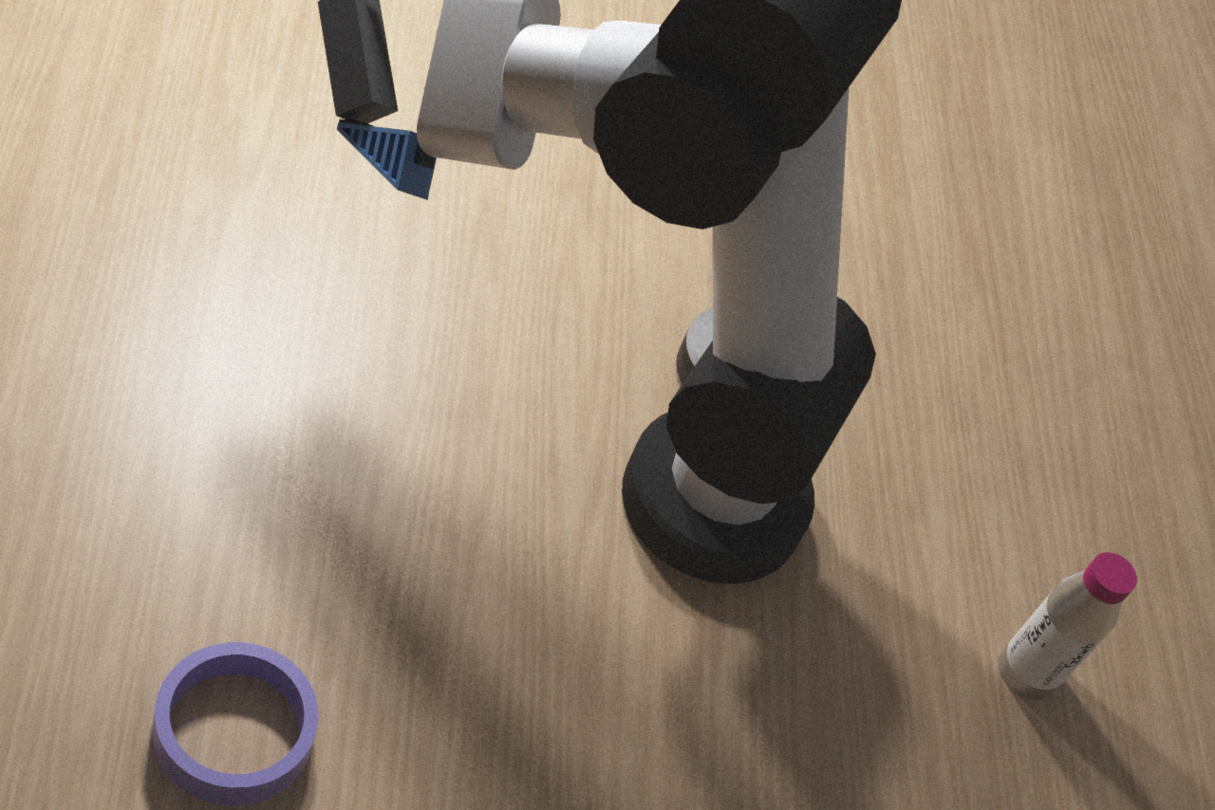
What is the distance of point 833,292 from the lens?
1.08 m

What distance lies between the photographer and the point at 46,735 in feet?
3.42

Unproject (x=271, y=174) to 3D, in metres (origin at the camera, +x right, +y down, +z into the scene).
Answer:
(-0.245, -0.167, 1.338)

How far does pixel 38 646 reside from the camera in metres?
1.07

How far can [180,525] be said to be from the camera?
3.755 ft

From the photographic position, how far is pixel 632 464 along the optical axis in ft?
4.01

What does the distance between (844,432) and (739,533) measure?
0.529 feet

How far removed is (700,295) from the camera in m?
1.37

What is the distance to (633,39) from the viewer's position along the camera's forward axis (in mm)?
1002

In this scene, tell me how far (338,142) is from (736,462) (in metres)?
0.44

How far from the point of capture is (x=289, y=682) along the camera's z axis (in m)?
1.08

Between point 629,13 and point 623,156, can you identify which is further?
point 629,13

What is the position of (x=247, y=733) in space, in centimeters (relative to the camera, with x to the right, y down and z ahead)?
(-21.0, 19.2, 107.3)

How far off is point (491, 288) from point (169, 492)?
0.29 m

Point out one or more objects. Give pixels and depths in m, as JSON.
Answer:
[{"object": "bottle", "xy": [1067, 627], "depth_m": 1.163}, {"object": "block", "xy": [358, 59], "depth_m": 1.117}]

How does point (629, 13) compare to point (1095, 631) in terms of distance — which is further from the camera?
point (629, 13)

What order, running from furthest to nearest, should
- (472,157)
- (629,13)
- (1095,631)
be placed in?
1. (629,13)
2. (1095,631)
3. (472,157)

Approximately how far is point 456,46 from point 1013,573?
54.0cm
